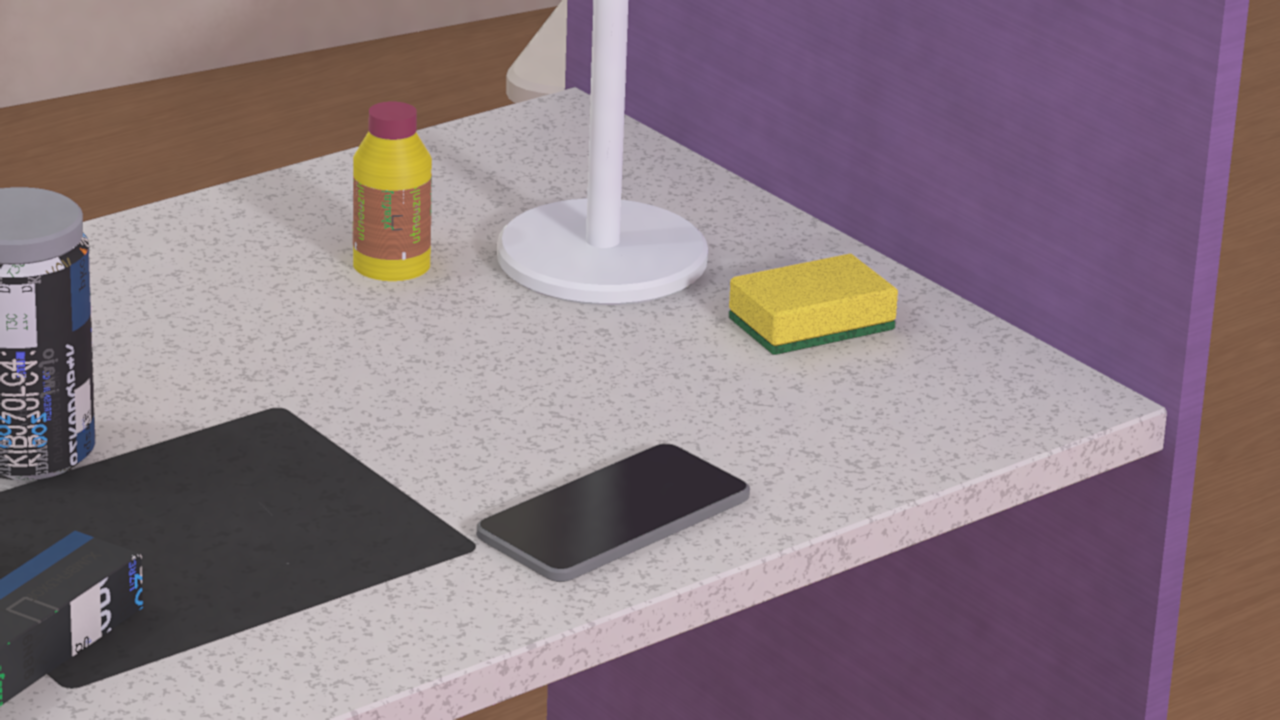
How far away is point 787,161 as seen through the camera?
256.3cm

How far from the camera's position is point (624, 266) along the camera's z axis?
2447 millimetres

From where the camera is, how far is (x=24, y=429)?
2180mm

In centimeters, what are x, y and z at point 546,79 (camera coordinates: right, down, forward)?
(-8.7, -26.1, 360.2)

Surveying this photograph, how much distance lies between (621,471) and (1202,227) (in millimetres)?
371

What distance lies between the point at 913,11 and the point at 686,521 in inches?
16.53

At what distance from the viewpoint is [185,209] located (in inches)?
99.68

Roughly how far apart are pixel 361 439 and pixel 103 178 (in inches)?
89.38

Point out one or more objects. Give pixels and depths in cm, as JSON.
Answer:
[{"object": "phone", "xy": [612, 512], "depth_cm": 217.7}, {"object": "bottle", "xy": [392, 197], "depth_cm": 242.1}]

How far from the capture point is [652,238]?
248.5 cm

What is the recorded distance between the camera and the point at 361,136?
4.60 meters

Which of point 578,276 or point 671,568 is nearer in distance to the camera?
point 671,568

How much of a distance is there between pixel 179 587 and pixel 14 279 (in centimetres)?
19.6

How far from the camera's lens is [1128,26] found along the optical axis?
2270mm

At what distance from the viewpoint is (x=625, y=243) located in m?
2.48

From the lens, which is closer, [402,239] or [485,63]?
[402,239]

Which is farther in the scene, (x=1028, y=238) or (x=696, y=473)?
(x=1028, y=238)

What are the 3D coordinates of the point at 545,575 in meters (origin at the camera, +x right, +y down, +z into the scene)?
(-0.052, 0.118, 2.123)
